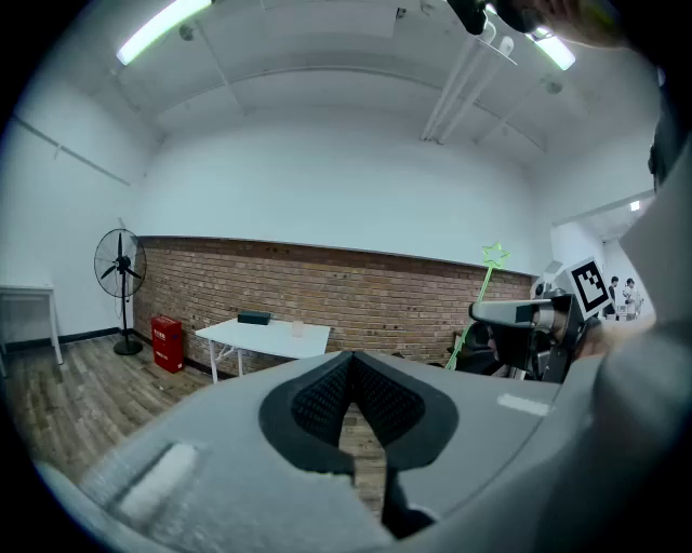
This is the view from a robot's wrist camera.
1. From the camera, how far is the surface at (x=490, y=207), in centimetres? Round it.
Roughly 136 cm.
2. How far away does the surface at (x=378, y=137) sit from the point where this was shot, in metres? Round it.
1.33 m or so.
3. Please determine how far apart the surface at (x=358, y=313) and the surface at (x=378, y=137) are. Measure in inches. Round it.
Best guess: 68 in.
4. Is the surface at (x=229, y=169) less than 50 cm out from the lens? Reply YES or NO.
NO.
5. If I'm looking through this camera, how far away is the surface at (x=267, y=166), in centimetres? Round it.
Somewhere near 127 cm.
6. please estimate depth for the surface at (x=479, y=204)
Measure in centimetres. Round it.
Approximately 135 cm.
